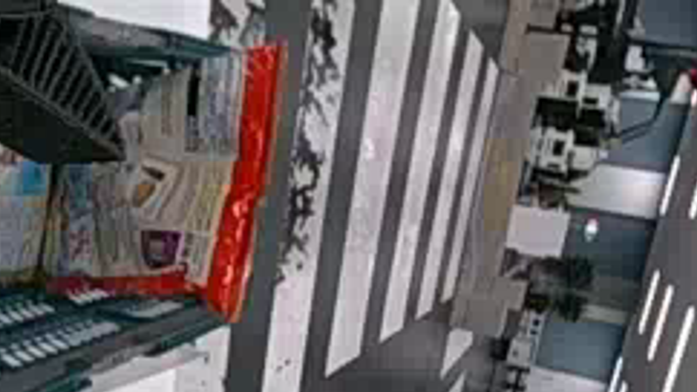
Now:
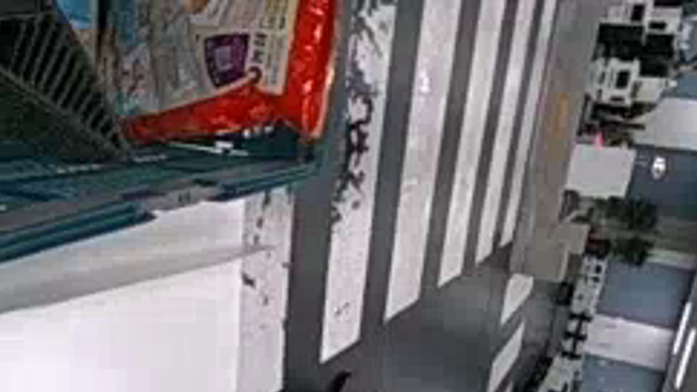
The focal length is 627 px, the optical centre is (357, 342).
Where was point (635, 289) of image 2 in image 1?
[570, 343]
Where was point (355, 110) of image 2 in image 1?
[301, 177]
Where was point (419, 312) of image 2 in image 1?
[359, 367]
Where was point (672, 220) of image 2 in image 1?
[605, 278]
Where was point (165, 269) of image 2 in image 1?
[101, 385]
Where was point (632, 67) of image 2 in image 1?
[566, 137]
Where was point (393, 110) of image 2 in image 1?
[338, 178]
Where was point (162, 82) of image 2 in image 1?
[104, 251]
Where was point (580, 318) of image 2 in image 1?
[518, 370]
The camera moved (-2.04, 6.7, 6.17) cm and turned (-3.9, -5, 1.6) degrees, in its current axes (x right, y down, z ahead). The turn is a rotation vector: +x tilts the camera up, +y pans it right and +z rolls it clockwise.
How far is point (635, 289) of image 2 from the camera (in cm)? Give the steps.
In image 1: (570, 343)
Lens distortion: small
With the camera's turn undone = (570, 343) rotated by (3.9, 5, -1.6) degrees = (633, 293)
Parallax in y = 293 - 289 = 4 px, too small to triangulate
Depth ≈ 1461.2 cm
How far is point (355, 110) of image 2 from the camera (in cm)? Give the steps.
In image 1: (301, 177)
Lens distortion: small
With the camera's turn undone = (301, 177) rotated by (3.9, 5, -1.6) degrees = (350, 132)
Parallax in y = 132 - 110 = 22 px
Pixels from centre = 132 - 342 = -210 px
Depth = (focal length · move down - pixels from centre · move ahead) / parallax = (627 · 6.7 - (-210) · 6.17) / 22 = (4200.9 - (-1295.7)) / 22 = 5496.6 / 22 = 249.8 cm
